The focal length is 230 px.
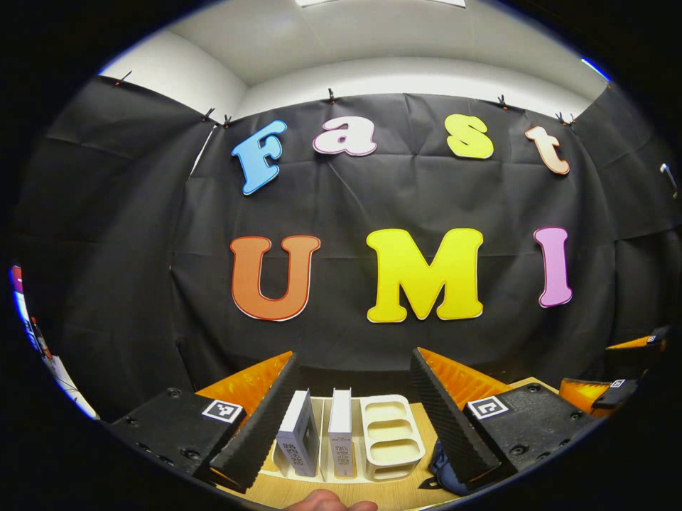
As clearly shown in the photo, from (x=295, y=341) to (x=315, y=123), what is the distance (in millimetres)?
855

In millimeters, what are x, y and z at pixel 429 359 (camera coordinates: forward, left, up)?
(120, -54, -75)

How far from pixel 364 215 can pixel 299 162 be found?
12.70 inches

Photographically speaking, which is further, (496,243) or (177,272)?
(177,272)

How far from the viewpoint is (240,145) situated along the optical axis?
0.759 m

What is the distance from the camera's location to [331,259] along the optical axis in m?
0.601

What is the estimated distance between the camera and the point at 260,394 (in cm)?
8.6

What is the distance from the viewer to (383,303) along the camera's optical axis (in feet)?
1.815

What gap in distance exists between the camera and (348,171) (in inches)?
25.22

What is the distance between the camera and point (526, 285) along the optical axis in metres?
0.468

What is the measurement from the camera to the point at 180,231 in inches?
25.95

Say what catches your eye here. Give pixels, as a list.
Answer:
- rack (391, 440)

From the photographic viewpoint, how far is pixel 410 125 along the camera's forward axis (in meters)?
0.644

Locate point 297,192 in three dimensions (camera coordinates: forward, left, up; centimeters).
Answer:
(66.5, 13.8, 22.1)

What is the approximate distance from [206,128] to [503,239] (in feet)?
4.319

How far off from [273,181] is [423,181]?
0.477m

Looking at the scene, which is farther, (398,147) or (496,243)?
(398,147)
